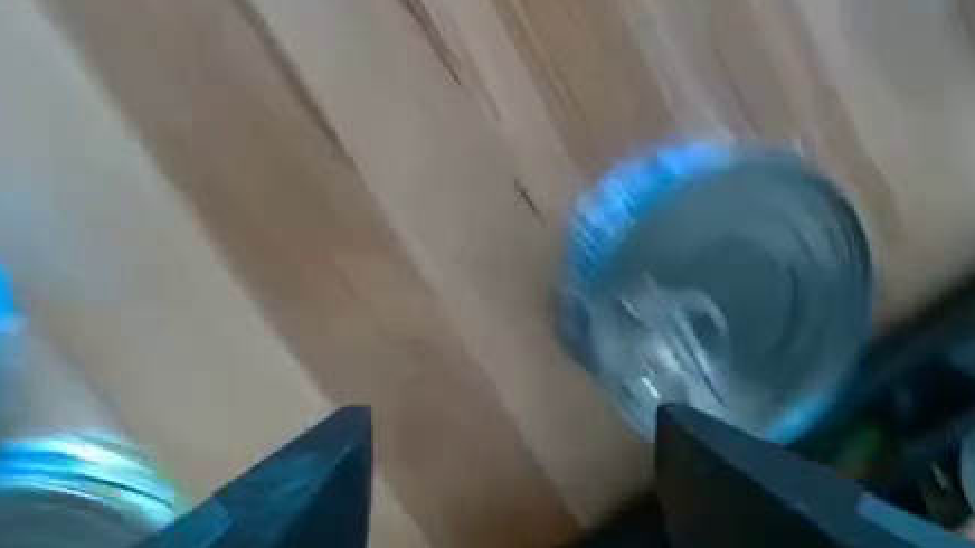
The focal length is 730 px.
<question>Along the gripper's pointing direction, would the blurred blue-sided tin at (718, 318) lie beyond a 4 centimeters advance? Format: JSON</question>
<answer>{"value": true}</answer>
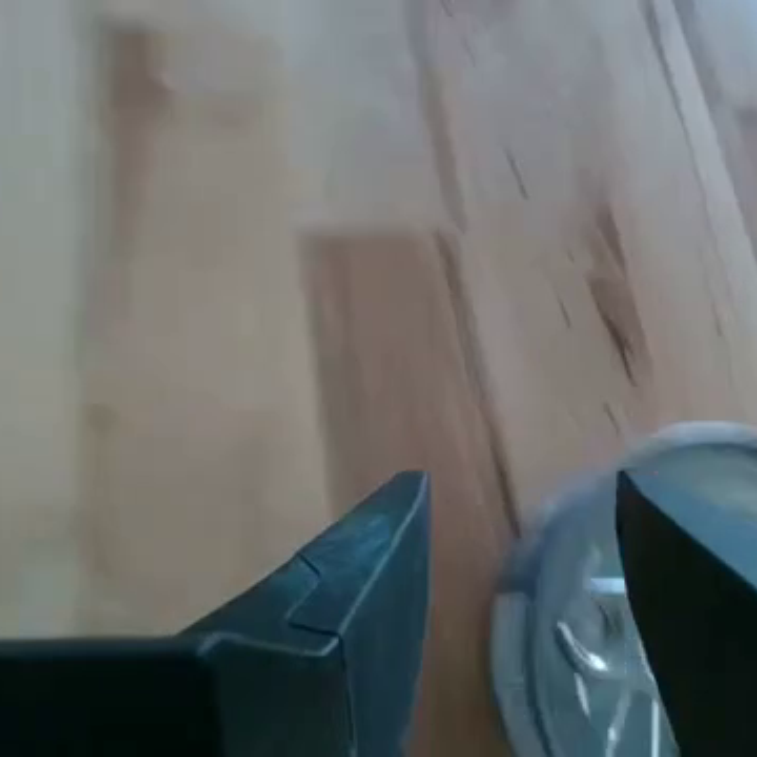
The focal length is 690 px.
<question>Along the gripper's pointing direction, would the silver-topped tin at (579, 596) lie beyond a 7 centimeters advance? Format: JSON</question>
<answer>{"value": false}</answer>
